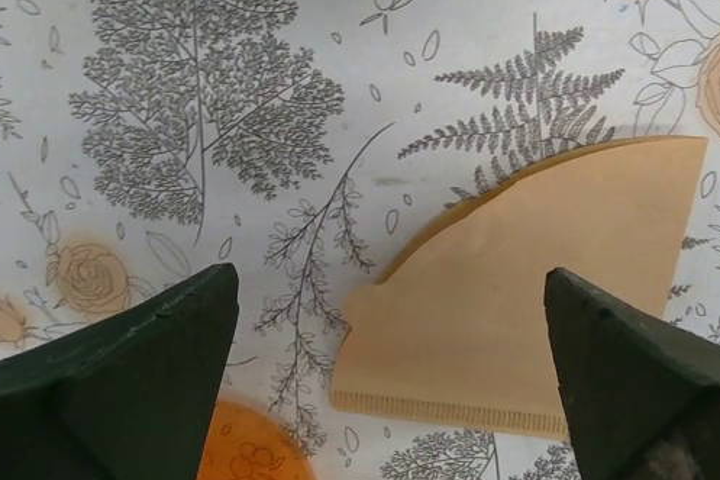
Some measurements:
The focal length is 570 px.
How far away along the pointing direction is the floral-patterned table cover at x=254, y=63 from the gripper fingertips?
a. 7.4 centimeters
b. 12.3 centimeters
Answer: a
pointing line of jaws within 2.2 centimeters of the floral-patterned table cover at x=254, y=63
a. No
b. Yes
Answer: a
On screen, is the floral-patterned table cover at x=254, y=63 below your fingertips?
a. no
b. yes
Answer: a
